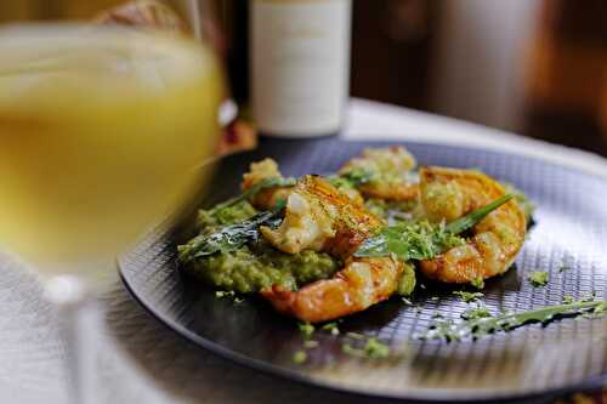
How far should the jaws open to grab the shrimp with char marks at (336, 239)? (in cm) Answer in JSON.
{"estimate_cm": 5.8}
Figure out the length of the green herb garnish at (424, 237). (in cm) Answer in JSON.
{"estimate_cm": 7.2}
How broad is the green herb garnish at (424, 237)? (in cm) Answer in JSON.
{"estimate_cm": 1.6}
